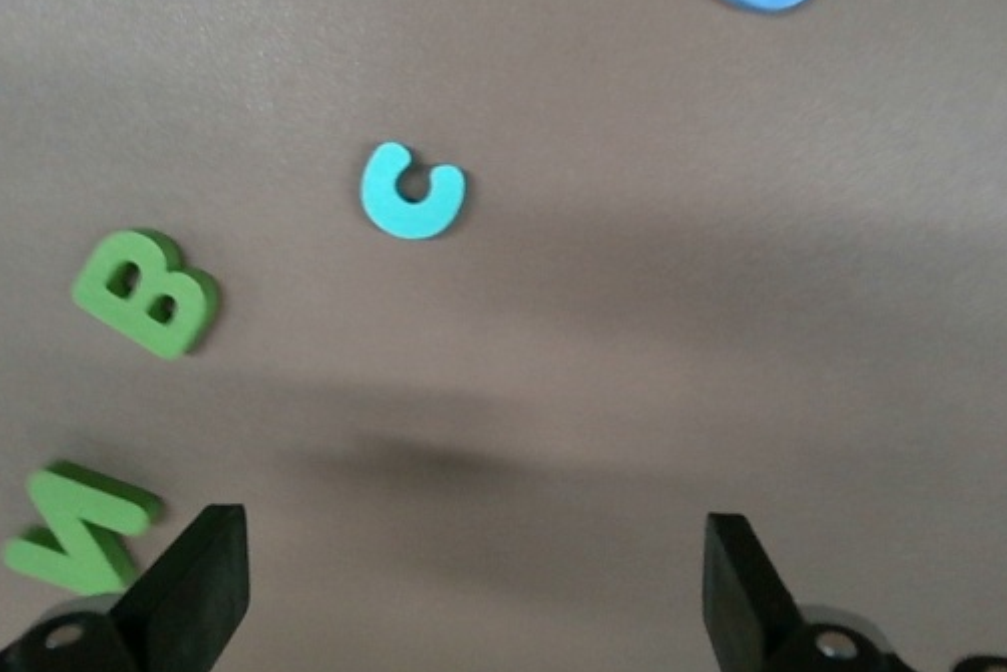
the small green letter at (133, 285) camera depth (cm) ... 20.0
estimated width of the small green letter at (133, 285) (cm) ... 3.3
